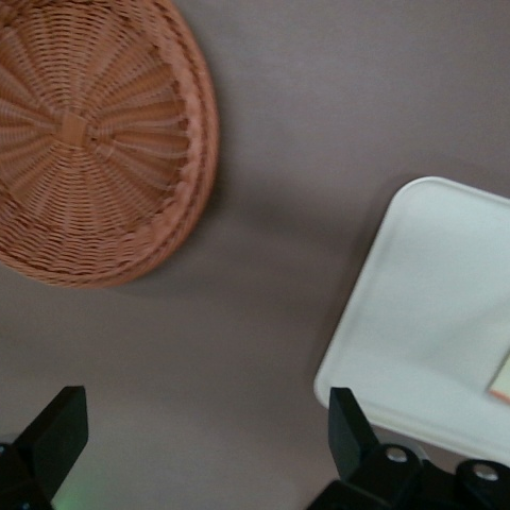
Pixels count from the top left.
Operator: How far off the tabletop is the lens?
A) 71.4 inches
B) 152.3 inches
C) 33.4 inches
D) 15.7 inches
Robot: D
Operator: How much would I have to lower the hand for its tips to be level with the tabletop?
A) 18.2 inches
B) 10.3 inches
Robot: B
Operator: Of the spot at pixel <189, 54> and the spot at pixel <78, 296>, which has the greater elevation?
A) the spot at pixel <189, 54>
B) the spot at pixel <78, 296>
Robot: A
